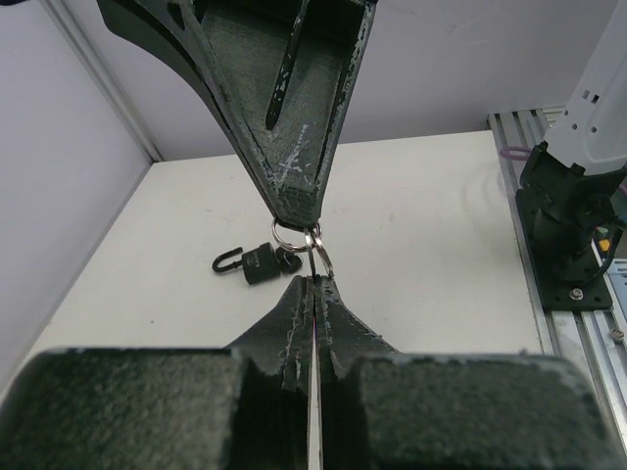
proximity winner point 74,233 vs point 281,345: point 281,345
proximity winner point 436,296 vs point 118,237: point 436,296
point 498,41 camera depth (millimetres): 612
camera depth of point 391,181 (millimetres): 641
